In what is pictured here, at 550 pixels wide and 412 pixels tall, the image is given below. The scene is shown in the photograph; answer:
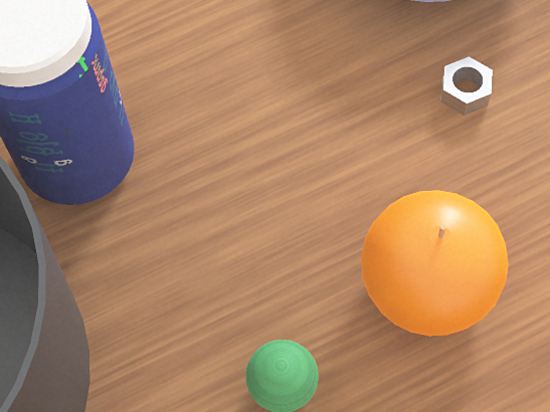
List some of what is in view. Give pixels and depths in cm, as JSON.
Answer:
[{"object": "jar", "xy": [46, 80], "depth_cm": 48.7}, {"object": "nut", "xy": [466, 73], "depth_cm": 61.6}, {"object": "ball", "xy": [282, 376], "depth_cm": 51.7}]

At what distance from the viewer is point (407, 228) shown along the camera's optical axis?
516mm

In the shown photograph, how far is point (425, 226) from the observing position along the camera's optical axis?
51.4cm

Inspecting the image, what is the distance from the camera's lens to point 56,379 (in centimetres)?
48.2

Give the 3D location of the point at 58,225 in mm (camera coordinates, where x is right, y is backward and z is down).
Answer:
(-114, -591, 10)

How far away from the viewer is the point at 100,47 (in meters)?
0.506

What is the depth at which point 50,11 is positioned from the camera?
1.598 feet

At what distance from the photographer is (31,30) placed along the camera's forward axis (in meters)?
0.483

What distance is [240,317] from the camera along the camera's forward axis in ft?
1.857

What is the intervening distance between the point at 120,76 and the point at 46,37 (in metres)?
0.148

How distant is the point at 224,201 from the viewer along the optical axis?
0.594 metres

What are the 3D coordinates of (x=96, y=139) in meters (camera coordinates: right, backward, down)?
(-0.087, -0.543, -0.032)
